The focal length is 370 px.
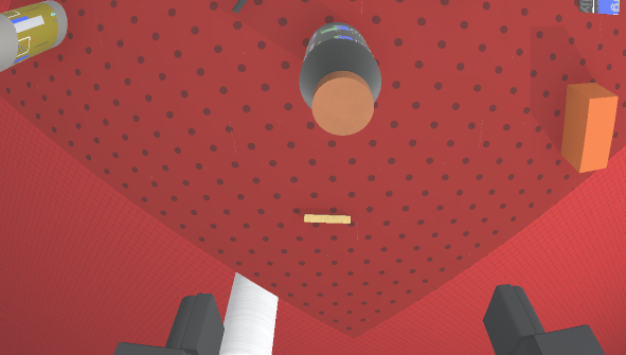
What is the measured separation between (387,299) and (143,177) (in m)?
0.333

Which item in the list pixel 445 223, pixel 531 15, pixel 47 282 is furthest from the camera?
pixel 47 282

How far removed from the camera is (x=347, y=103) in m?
0.173

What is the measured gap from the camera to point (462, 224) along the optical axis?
38.5 centimetres

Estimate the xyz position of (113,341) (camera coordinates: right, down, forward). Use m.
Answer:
(-1.361, 1.075, 2.049)

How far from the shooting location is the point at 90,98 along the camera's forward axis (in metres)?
0.320

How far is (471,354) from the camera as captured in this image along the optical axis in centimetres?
197.5

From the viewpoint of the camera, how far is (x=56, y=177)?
138.2 centimetres

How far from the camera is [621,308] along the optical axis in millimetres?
1791

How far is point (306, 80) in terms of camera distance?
200mm

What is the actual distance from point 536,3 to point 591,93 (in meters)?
0.098

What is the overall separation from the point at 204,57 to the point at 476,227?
334 mm

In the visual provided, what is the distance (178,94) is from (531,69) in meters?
0.328

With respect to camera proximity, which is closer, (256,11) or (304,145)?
(256,11)

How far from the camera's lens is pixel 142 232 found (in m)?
1.520

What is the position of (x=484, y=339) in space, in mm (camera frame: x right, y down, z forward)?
(1031, 970, 1888)
